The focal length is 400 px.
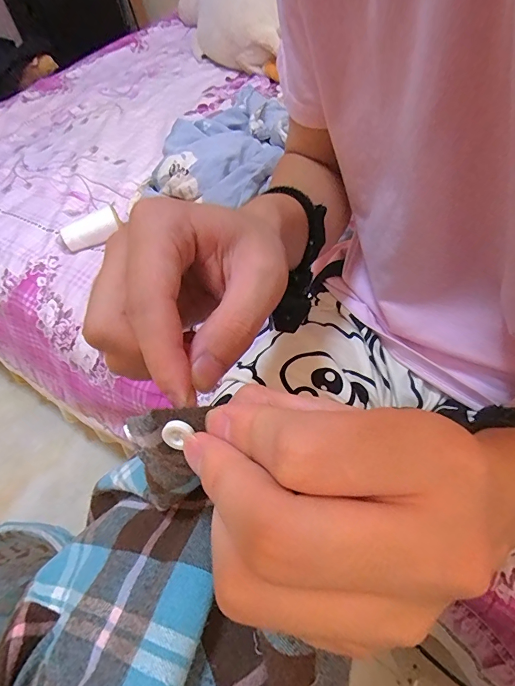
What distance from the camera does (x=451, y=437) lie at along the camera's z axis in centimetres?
10.3

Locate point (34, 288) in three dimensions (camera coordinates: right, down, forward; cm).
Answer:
(-40.7, -9.9, 73.5)

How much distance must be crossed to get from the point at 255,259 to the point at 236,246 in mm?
11

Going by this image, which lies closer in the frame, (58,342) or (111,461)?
(58,342)

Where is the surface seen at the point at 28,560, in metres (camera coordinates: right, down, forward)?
(-0.423, 0.402, 0.745)

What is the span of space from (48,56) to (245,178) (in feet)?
6.064

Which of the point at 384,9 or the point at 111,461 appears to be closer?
the point at 384,9

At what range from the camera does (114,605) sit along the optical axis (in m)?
0.230

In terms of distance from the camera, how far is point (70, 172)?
956 millimetres

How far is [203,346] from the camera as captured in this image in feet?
0.533

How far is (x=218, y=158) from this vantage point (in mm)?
699

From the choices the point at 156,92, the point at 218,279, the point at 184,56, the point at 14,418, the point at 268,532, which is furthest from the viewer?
the point at 184,56

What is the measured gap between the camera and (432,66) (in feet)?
0.747

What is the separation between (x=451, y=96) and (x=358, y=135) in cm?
9.0

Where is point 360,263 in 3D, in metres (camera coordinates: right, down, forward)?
(0.107, -0.083, 0.421)

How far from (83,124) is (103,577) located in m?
1.239

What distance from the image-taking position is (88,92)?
50.10 inches

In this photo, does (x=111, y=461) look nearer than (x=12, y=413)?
Yes

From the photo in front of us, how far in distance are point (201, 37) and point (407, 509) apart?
5.192ft

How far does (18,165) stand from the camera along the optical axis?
3.276ft

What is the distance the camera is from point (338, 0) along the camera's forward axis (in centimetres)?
25.6

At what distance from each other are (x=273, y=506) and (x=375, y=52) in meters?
0.288

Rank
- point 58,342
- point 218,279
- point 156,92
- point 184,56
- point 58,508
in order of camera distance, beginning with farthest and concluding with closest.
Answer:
point 184,56 → point 156,92 → point 58,508 → point 58,342 → point 218,279
